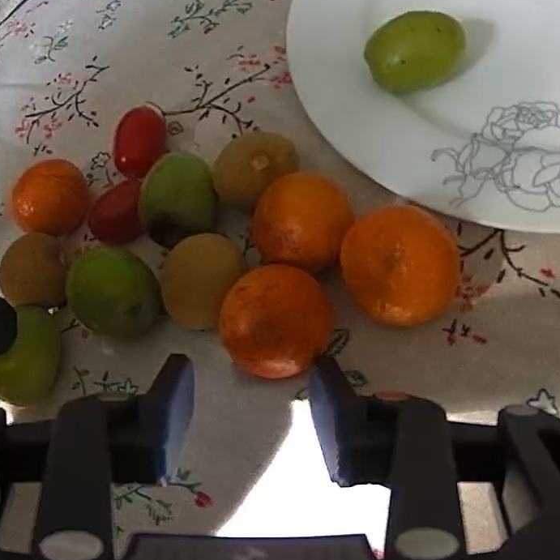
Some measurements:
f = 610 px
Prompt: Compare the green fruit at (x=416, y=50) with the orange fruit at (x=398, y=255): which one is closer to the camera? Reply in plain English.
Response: Of the orange fruit at (x=398, y=255) and the green fruit at (x=416, y=50), the one nearer the lens is the orange fruit.

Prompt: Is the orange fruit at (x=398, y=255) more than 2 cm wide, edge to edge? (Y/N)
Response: Y

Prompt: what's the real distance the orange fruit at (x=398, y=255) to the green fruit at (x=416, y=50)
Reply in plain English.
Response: The real-world distance between the orange fruit at (x=398, y=255) and the green fruit at (x=416, y=50) is approximately 8 cm.

